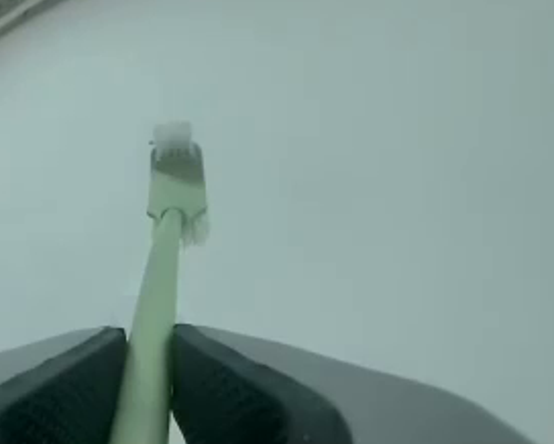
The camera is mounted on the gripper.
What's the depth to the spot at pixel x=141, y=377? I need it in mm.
Close to 99 millimetres.
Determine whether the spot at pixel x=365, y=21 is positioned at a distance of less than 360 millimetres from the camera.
no
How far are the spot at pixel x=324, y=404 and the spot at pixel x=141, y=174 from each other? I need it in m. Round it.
Close to 0.86 metres.
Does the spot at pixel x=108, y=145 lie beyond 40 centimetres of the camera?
yes
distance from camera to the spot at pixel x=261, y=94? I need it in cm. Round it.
Depth: 80 centimetres.
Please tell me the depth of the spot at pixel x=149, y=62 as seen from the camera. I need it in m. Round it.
Around 0.88 metres.
